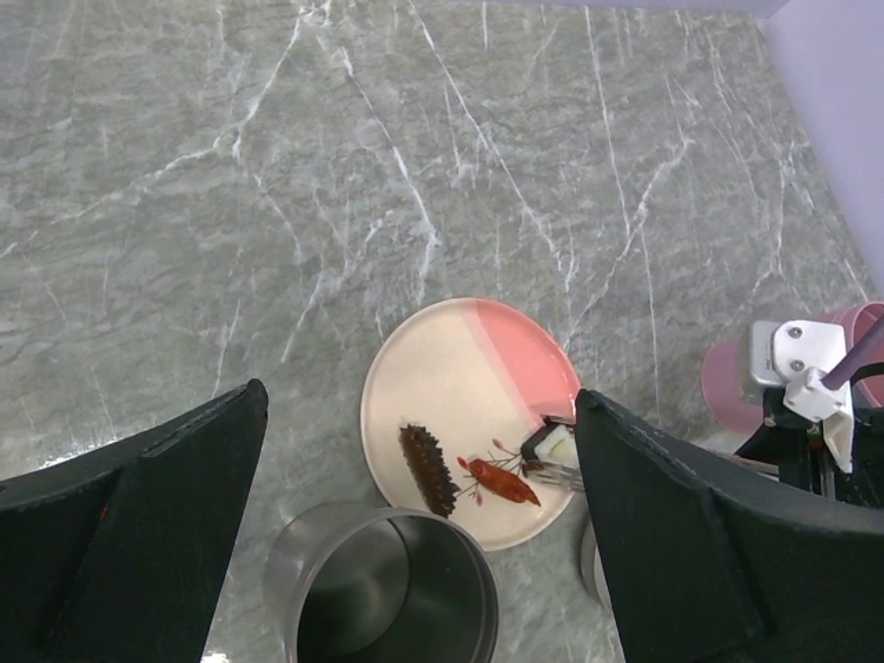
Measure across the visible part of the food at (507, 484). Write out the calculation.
Actual size ≈ 7.4 cm
Endpoints: (457, 460), (539, 500)
Size in pixels = √((539 − 457)² + (500 − 460)²) = 91 px
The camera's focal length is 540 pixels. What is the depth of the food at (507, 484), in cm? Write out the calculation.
Depth = focal length × actual size / size in pixels = 540 × 7.4 / 91 = 43.9 cm
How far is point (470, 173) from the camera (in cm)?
52.9
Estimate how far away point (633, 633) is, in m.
0.104
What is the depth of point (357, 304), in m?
0.452
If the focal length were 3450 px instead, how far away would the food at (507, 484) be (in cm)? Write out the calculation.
Depth = focal length × actual size / size in pixels = 3450 × 7.4 / 91 = 280.5 cm
